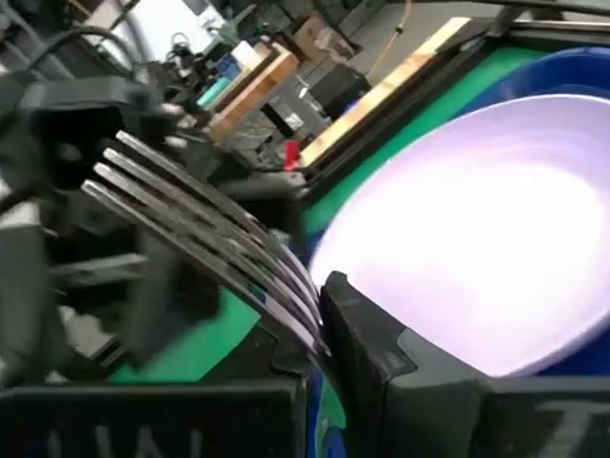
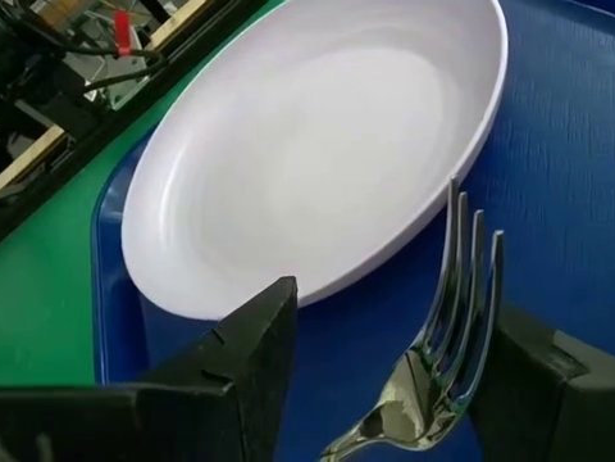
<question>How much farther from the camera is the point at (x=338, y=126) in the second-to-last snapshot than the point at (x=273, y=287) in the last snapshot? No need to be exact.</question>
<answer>528 millimetres.</answer>
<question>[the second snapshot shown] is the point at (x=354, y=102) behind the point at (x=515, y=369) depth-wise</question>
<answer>Yes.</answer>
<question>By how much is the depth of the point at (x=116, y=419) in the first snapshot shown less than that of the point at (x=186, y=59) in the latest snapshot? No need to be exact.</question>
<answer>397 millimetres.</answer>
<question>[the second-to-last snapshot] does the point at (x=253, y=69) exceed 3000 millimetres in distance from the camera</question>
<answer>No.</answer>
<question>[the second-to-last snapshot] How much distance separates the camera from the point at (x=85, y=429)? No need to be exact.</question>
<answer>33 millimetres.</answer>
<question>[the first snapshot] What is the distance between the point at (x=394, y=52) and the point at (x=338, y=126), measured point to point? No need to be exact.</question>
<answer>2741 millimetres.</answer>
